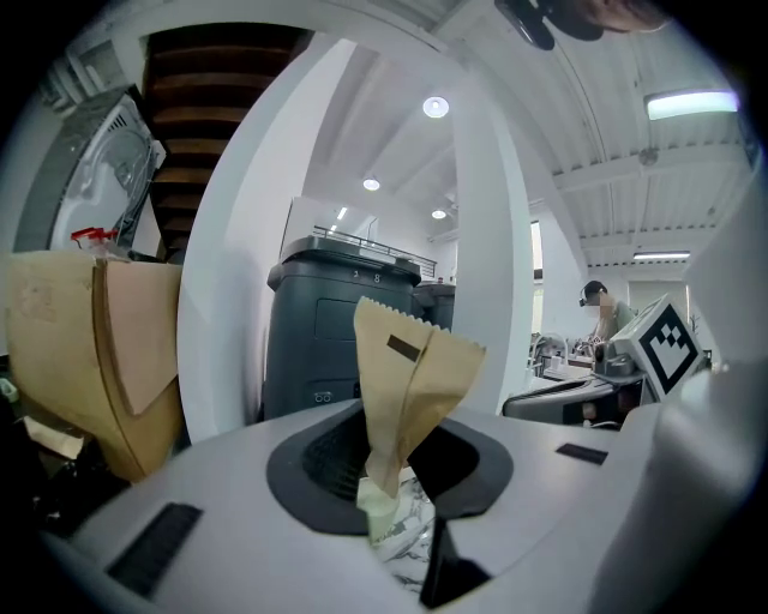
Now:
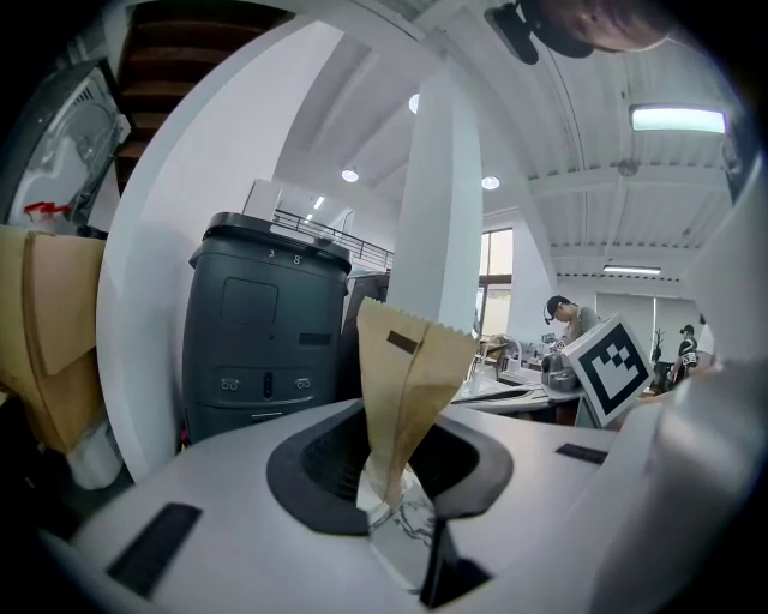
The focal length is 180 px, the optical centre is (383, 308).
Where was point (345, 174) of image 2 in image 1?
[366, 183]
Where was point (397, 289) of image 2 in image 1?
[465, 299]
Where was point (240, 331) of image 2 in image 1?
[332, 347]
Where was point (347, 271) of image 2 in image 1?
[414, 284]
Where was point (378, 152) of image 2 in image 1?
[397, 159]
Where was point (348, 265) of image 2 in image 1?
[417, 279]
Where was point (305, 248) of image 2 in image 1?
[382, 267]
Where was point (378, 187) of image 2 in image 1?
[399, 192]
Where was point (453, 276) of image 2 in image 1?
[517, 286]
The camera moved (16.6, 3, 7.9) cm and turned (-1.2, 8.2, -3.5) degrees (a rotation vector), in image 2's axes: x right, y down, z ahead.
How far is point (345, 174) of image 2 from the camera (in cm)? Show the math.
Match in image 1: (366, 183)
Lens distortion: too large to triangulate
Depth by eye ≈ 453.8 cm
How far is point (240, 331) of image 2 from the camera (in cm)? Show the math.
Match in image 1: (332, 347)
Lens distortion: too large to triangulate
Depth by eye ≈ 43.3 cm
